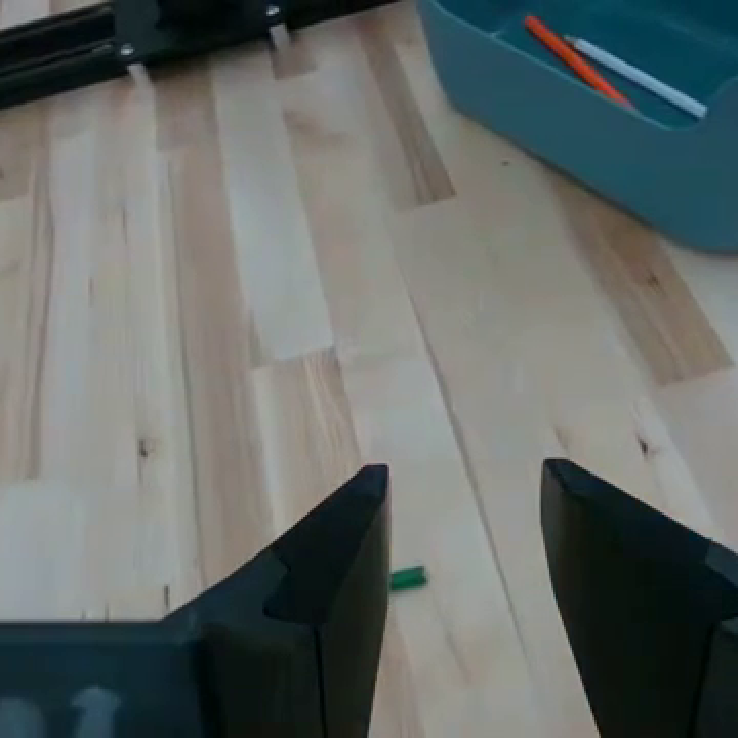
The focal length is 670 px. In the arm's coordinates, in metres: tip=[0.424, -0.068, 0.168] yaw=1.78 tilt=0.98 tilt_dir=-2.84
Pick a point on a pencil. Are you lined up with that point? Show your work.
Pencil: pixel (550, 39)
Where the gripper would land if it went straight down: (490, 692)
Offset right in the image ≈ 0.071 m
Offset up in the image ≈ 0.389 m
Image right, in the arm's axes = (cos(yaw), sin(yaw)) = (cos(1.78), sin(1.78)) = (-0.208, 0.978)
Image up, in the arm's axes = (-sin(yaw), cos(yaw)) = (-0.978, -0.208)
Move = offset right * image right + offset up * image up = 0.071 * (-0.208, 0.978) + 0.389 * (-0.978, -0.208) = (-0.395, -0.011) m
New position = tip + move = (0.424, -0.068) + (-0.395, -0.011) = (0.029, -0.079) m
Length of the move = sqrt((-0.395)^2 + (-0.011)^2) = 0.395 m
Lined up (within 0.02 m)? 0.395 >= 0.02, so no
